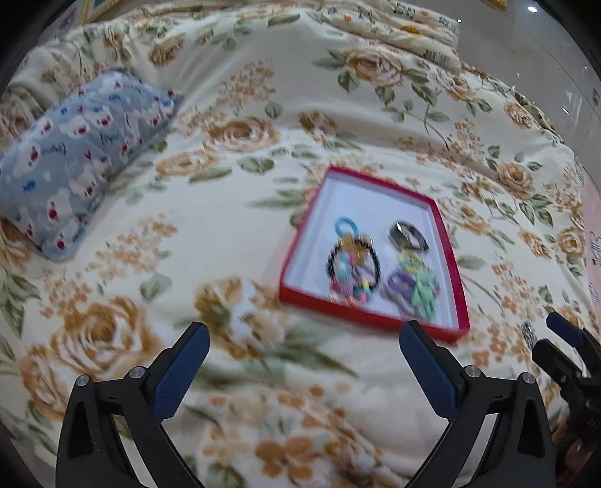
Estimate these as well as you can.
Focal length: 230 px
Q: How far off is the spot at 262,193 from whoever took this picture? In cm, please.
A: 36.5
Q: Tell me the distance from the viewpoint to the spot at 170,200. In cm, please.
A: 35.0
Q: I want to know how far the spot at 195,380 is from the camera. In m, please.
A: 0.178
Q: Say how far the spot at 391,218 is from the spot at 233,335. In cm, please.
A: 29.5
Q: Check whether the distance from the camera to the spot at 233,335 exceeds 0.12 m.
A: yes
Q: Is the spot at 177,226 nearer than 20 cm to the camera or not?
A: no
